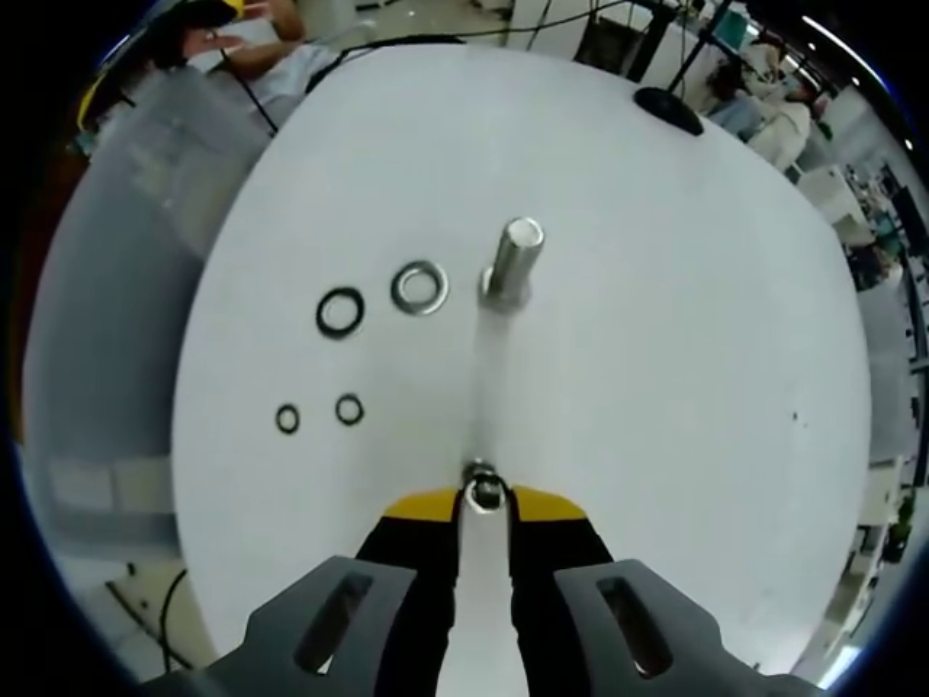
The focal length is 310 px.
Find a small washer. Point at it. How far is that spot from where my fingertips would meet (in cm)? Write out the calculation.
Where the fingertips would meet: pixel (482, 496), depth ≈ 12.5 cm
Small washer: pixel (417, 308), depth ≈ 18.0 cm
Forward = object depth - fingertip depth = 18.0 - 12.5 = 5.5 cm
Right of the fingertips ≈ -3.8 cm
Down from the fingertips ≈ -9.0 cm
Total distance = √(forward² + right² + down²) = √(5.5² + (-3.8)² + (-9.0)²) = 11.2 cm
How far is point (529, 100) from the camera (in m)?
0.23
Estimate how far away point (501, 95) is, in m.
0.23
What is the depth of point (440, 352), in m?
0.18
